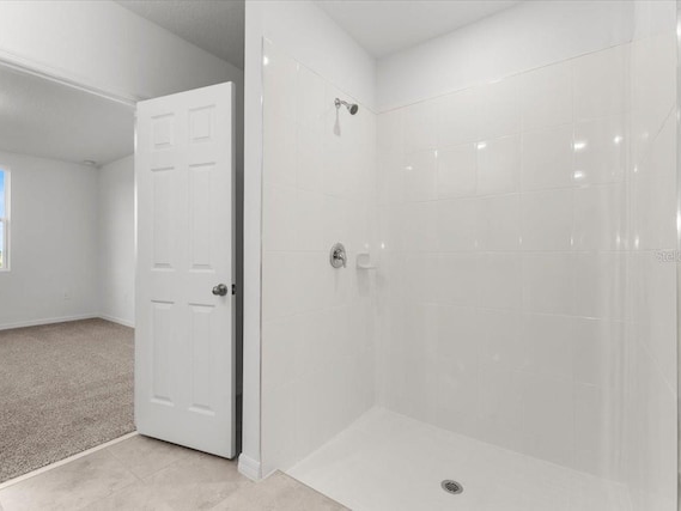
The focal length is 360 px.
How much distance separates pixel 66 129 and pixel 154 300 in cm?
373

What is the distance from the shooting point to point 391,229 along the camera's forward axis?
98.4 inches

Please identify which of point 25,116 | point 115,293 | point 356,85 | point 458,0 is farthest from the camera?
point 115,293

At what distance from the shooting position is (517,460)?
197 cm

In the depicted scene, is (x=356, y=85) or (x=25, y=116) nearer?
(x=356, y=85)

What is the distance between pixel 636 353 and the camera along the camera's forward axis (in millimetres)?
1329

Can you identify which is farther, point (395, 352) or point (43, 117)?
point (43, 117)

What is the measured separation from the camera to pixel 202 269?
202 cm

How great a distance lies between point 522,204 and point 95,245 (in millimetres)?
6737

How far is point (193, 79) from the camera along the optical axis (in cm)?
263

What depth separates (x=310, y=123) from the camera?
202cm

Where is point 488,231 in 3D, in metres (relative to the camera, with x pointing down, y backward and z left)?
(-0.14, -2.12, -0.86)

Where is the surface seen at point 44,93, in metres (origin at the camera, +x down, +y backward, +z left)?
(-1.56, -3.43, 2.86)

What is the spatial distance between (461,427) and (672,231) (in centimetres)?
188

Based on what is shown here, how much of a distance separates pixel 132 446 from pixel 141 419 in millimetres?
155

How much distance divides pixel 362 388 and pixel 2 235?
5985mm

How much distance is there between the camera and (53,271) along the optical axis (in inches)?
225

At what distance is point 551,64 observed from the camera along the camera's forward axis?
1.93 m

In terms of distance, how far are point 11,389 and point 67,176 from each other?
166 inches

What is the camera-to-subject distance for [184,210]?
2051mm

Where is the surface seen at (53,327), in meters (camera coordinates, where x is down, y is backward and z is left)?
(1.08, -5.36, 4.34)

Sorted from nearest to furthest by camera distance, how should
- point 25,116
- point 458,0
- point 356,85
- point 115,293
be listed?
point 458,0 → point 356,85 → point 25,116 → point 115,293

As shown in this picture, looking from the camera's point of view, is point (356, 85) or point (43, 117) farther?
point (43, 117)
